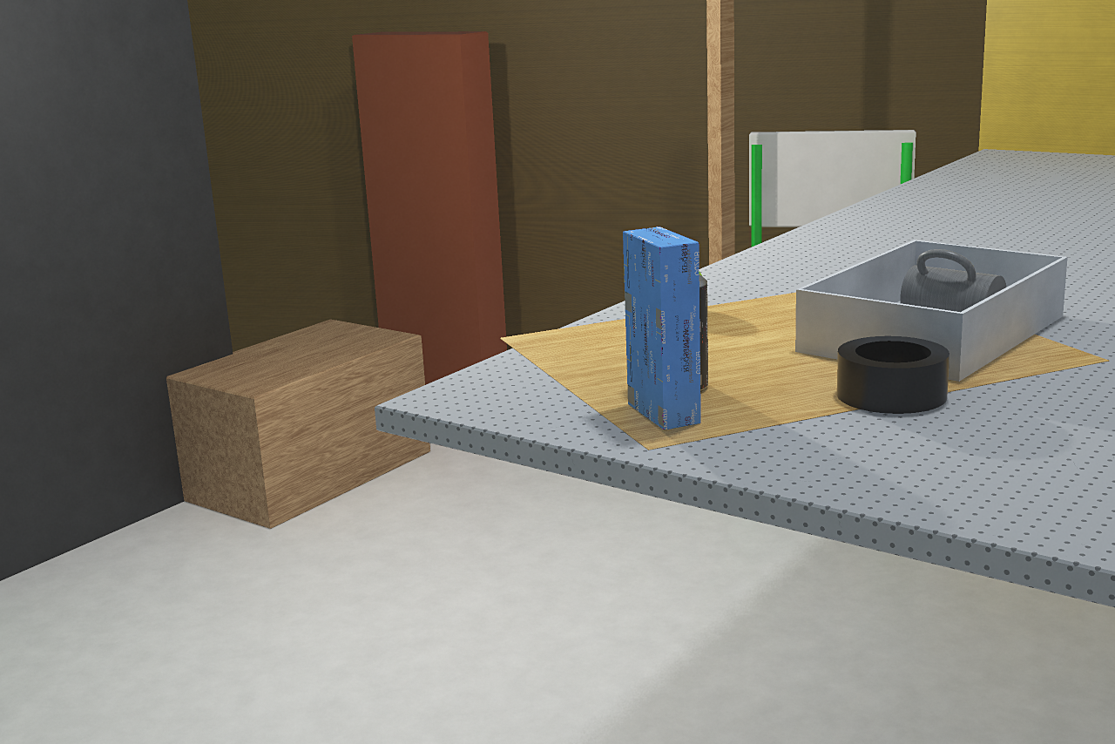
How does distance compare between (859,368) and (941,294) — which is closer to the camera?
(859,368)

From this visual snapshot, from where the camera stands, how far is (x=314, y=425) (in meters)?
3.245

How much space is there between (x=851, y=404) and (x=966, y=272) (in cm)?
33.5

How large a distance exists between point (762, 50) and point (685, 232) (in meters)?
0.601

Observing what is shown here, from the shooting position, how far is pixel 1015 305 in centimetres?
146.3

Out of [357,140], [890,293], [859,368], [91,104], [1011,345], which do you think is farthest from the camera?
[357,140]

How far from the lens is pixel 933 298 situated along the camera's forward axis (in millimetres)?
1547

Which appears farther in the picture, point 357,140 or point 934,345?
point 357,140

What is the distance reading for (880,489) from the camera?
1.119 meters

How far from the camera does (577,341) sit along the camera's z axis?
5.197 ft

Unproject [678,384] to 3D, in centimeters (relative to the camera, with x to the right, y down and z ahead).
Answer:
(11.9, 1.2, 126.8)

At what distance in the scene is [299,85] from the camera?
4.203 metres

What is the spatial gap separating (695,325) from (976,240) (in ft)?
3.030

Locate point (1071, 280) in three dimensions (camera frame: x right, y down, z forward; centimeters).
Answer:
(70.0, -12.5, 175.6)

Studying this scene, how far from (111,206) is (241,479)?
0.726 meters

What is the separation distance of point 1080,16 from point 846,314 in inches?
62.25

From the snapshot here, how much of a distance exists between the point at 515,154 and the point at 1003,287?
2722 millimetres

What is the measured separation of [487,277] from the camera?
3.764 metres

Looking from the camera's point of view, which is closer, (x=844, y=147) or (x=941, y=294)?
(x=941, y=294)

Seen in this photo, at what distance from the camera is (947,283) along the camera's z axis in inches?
60.62

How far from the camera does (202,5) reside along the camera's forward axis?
419.2 centimetres

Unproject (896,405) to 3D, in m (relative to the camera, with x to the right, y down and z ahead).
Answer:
(0.340, 0.034, 1.289)

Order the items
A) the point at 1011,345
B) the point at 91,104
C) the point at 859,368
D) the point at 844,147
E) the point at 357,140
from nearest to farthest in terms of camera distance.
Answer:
the point at 859,368 → the point at 1011,345 → the point at 91,104 → the point at 844,147 → the point at 357,140
